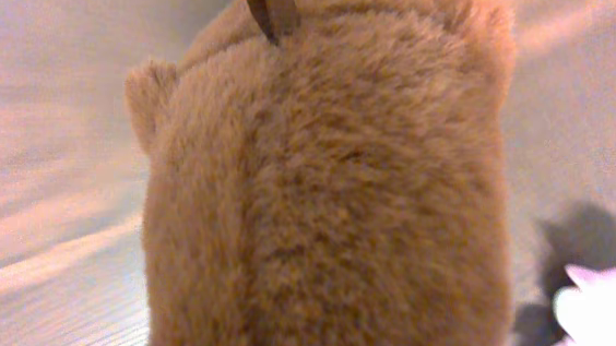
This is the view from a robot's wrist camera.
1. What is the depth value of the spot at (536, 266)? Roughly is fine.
I'd estimate 0.20m.
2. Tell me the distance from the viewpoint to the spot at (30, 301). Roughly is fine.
Somewhere near 0.19m.
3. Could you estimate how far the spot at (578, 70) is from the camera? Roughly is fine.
Depth: 0.19m.
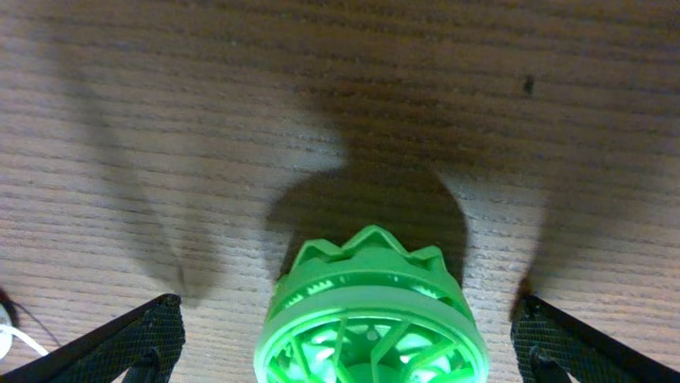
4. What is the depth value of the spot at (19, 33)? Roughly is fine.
I'd estimate 0.06m.
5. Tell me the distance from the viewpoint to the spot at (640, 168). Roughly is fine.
Somewhere near 0.07m.
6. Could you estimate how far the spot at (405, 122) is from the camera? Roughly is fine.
Depth: 0.07m.
